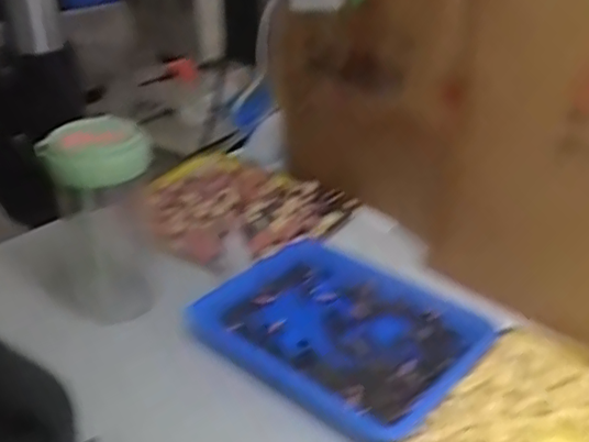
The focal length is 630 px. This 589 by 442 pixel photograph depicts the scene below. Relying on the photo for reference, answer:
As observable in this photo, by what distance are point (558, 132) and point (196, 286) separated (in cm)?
33.0

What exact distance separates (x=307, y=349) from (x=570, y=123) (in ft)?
0.897

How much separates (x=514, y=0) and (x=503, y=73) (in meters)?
0.056

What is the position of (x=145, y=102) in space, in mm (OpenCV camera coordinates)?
(-266, -211, 1111)

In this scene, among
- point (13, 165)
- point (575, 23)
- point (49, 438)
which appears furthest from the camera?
point (13, 165)

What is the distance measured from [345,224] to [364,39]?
20.9cm

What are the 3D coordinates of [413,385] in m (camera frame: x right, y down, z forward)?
(0.090, 0.124, 0.484)

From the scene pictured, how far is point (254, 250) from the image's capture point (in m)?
0.653

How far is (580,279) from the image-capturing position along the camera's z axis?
1.700 feet

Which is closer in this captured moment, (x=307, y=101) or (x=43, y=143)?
(x=43, y=143)

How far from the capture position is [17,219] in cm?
98.8

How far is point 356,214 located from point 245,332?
255mm

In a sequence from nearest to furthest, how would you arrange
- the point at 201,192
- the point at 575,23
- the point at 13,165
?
the point at 575,23 → the point at 201,192 → the point at 13,165

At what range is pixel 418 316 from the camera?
0.563 meters

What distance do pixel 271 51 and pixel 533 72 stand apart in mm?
387

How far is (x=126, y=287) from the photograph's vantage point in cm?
59.4

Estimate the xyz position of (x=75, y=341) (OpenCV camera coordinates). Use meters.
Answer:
(-0.191, 0.105, 0.541)

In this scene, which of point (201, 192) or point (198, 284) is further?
point (201, 192)

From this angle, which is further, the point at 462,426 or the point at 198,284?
the point at 198,284

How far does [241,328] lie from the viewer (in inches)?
21.23

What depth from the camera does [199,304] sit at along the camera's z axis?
0.558 metres

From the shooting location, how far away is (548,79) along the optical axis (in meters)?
0.506

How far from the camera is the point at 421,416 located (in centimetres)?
45.8
